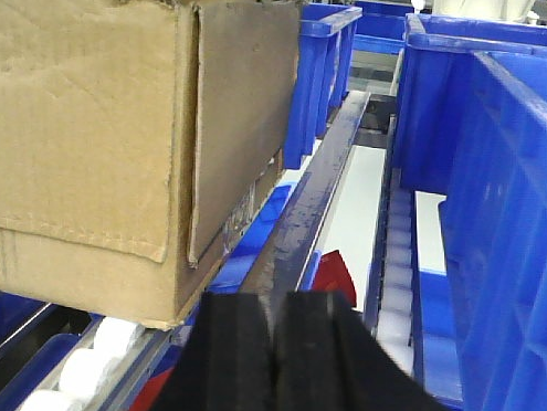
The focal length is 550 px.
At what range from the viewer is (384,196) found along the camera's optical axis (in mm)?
639

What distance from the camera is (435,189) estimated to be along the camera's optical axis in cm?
63.7

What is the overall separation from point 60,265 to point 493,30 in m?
0.641

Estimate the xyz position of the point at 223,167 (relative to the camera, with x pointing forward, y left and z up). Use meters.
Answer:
(0.363, 0.033, 0.026)

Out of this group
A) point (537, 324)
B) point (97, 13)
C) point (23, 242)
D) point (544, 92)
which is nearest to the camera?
point (537, 324)

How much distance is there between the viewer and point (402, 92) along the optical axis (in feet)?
2.046

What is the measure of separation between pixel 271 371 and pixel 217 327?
0.016m

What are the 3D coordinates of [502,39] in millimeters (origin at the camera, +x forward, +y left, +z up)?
(730, -306, 224)

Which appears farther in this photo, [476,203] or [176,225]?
[476,203]

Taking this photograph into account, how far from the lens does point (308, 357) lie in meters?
0.092

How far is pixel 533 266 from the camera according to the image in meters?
0.243

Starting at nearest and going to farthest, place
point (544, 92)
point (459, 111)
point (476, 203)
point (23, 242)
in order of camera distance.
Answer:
point (23, 242), point (476, 203), point (544, 92), point (459, 111)

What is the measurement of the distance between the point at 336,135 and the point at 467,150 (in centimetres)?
25.2

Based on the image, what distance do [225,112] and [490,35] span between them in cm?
52.9

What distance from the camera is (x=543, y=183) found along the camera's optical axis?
0.242m

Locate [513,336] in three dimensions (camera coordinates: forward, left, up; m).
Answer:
(0.261, -0.112, -0.061)

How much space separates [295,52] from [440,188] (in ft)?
0.759

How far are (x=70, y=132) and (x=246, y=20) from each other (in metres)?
0.139

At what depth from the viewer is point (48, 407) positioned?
29.2cm

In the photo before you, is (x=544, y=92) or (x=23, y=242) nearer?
(x=23, y=242)

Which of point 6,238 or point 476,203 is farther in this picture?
point 476,203

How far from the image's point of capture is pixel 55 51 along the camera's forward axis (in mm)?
286

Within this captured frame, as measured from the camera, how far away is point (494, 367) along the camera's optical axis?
279mm
